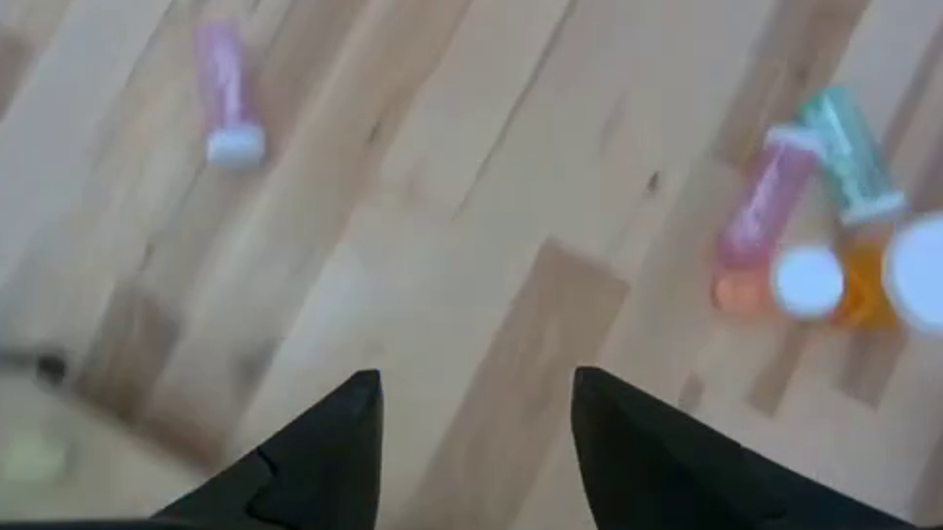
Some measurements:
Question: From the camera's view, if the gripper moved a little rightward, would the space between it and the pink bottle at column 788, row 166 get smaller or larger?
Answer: Smaller.

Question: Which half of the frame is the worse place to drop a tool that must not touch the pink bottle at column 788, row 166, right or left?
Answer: Right.

